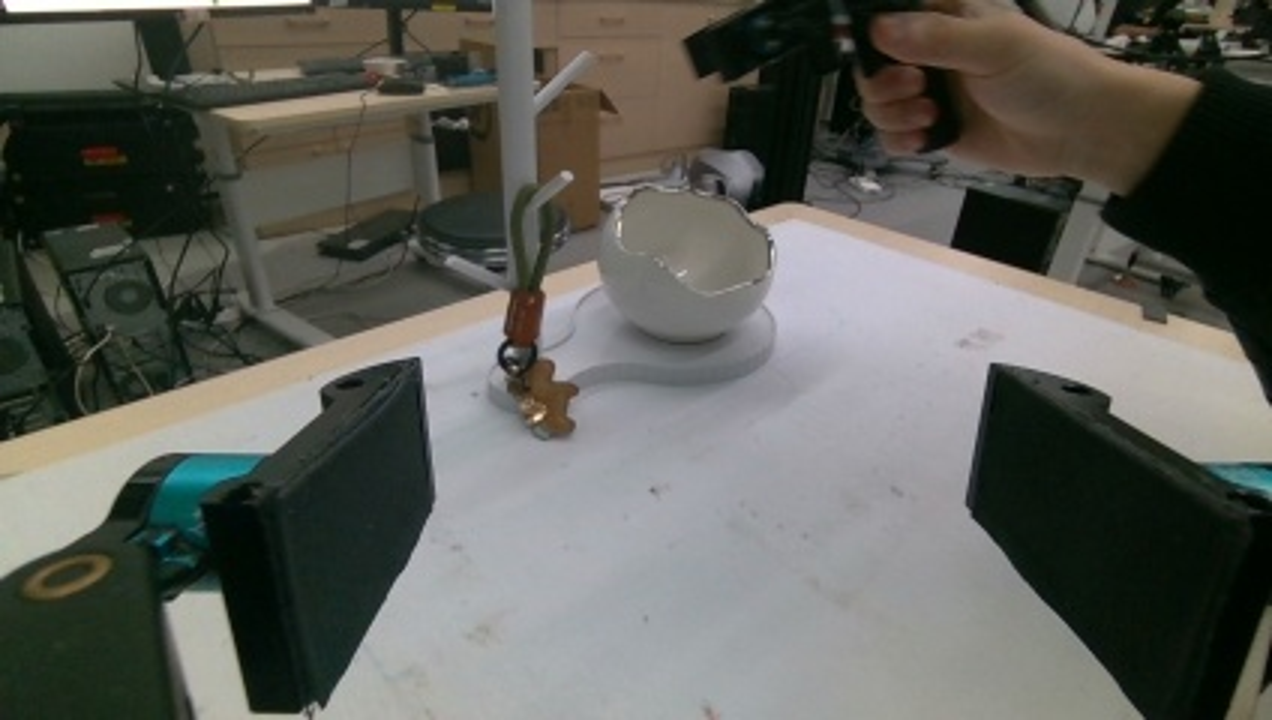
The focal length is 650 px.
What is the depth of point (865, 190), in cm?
344.6
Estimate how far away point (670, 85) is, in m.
3.297
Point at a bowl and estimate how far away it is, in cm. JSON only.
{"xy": [664, 277], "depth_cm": 45.1}
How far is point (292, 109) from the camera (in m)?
1.327
